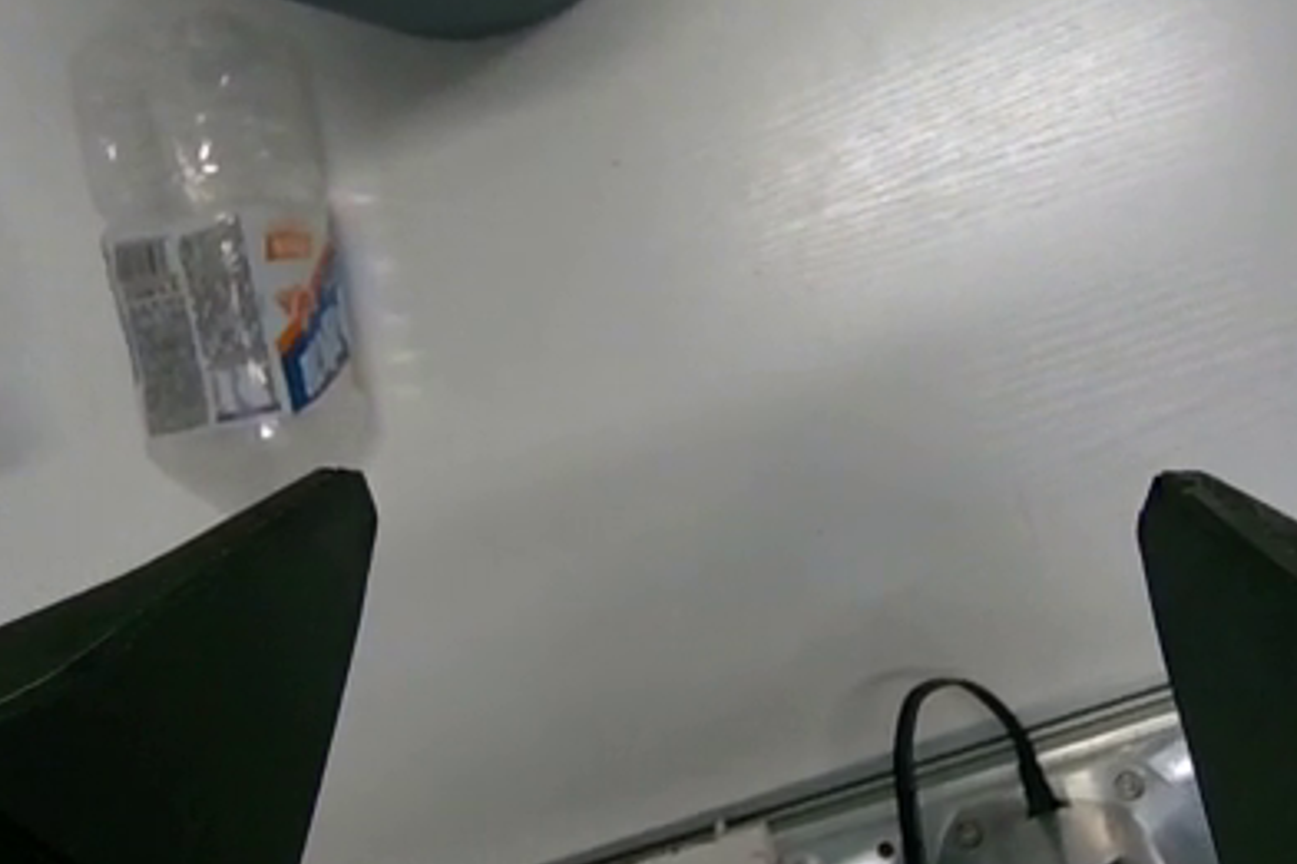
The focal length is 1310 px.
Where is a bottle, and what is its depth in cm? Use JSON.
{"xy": [203, 157], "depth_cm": 48.7}
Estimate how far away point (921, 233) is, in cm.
46.7
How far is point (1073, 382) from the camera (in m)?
0.465
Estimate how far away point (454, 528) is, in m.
0.484
